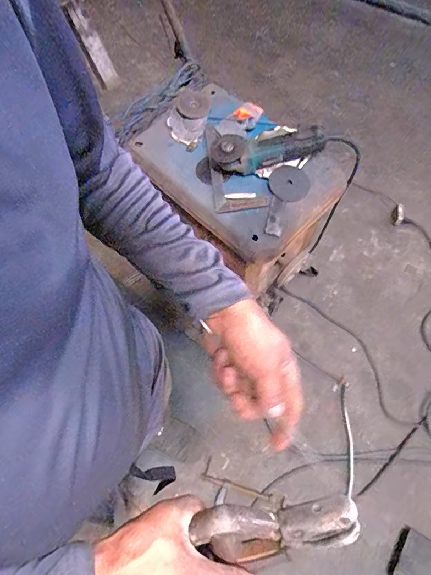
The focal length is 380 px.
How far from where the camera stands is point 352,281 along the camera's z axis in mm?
1571

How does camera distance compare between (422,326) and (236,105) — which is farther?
(422,326)

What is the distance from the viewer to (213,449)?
128.0cm

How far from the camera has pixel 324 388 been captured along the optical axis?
4.532 feet

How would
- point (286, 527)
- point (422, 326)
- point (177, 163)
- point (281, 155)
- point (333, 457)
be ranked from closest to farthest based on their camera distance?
1. point (286, 527)
2. point (281, 155)
3. point (177, 163)
4. point (333, 457)
5. point (422, 326)

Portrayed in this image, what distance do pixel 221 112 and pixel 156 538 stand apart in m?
1.053

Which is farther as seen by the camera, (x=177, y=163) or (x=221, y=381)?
(x=177, y=163)

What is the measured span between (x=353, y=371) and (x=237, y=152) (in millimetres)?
906

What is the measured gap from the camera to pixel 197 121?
3.557ft

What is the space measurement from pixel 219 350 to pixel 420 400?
4.087 feet

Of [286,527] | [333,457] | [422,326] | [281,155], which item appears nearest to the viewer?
[286,527]

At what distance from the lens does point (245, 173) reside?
0.983m

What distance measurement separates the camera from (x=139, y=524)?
350mm

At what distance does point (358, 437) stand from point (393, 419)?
13.9cm

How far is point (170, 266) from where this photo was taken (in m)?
0.403

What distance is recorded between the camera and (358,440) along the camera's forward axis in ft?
4.296

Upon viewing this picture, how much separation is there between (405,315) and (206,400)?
33.45 inches

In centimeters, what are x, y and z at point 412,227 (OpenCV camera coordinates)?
(85.5, -25.9, 165.0)

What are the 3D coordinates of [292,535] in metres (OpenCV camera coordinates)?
(0.075, 0.241, 0.369)

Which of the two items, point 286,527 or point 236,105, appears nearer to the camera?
point 286,527

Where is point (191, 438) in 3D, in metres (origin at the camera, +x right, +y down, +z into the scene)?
(-0.084, 0.518, 1.301)

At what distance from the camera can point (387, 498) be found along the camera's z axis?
1246 mm

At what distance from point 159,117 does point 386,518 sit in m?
1.444
